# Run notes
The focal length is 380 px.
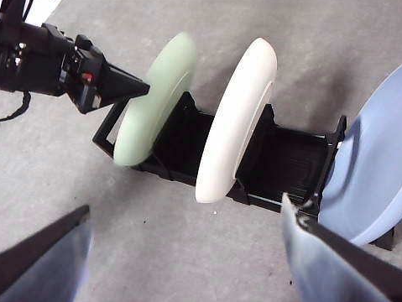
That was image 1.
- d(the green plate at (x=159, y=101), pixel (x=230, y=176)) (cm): 12.2
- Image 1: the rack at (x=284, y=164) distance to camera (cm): 49.5
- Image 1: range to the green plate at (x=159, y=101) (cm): 43.8
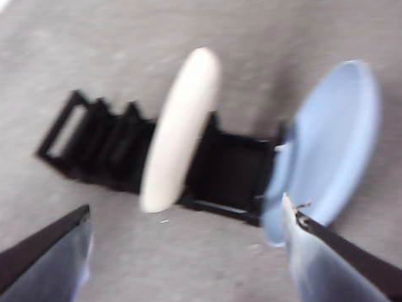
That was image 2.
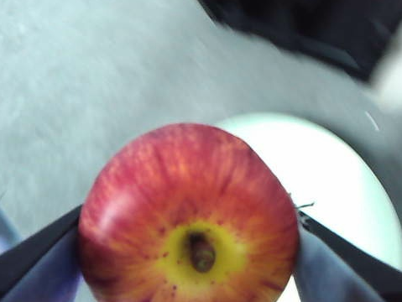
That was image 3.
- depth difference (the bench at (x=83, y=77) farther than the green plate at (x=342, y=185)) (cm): 17.2
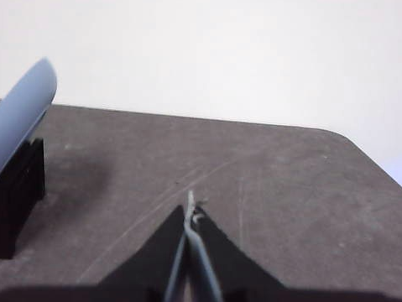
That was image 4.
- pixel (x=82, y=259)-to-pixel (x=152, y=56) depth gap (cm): 35.9
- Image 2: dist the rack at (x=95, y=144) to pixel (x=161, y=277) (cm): 22.9
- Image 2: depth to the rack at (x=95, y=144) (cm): 57.7
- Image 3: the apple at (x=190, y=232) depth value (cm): 10.1
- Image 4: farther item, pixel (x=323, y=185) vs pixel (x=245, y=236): pixel (x=323, y=185)
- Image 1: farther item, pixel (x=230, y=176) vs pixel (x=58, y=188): pixel (x=58, y=188)
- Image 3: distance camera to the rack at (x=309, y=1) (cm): 33.4
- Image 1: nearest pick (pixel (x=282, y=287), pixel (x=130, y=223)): pixel (x=282, y=287)
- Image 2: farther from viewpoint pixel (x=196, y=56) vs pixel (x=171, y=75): pixel (x=171, y=75)
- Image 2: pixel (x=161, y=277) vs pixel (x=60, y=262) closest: pixel (x=60, y=262)
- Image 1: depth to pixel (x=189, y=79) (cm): 50.5
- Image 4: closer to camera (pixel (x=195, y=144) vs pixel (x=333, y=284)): pixel (x=333, y=284)
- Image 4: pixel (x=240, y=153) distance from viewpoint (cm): 66.6
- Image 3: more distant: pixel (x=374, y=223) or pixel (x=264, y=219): pixel (x=374, y=223)
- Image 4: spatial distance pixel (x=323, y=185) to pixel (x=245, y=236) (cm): 21.2
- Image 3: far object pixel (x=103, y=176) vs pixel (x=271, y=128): pixel (x=271, y=128)
